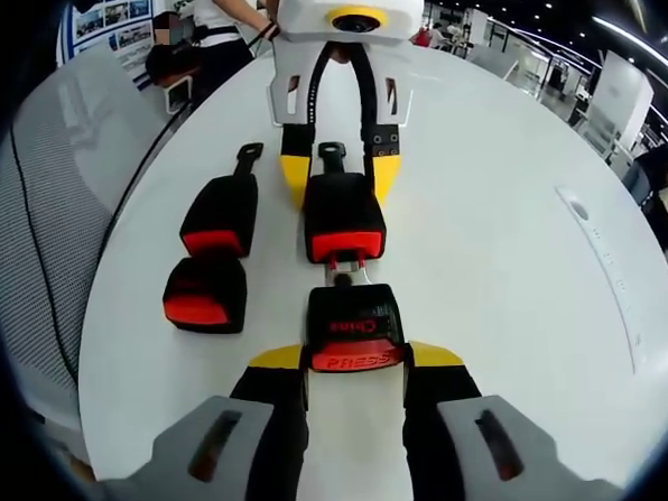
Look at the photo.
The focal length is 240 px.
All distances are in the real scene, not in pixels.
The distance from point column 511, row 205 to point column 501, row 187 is 0.03 metres.
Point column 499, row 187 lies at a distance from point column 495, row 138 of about 0.15 metres.
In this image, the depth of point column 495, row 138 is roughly 0.30 metres.
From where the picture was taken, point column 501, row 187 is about 0.22 metres away.
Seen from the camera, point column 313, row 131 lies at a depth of 0.15 metres.
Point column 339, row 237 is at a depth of 0.14 metres.
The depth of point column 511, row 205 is 0.21 metres.
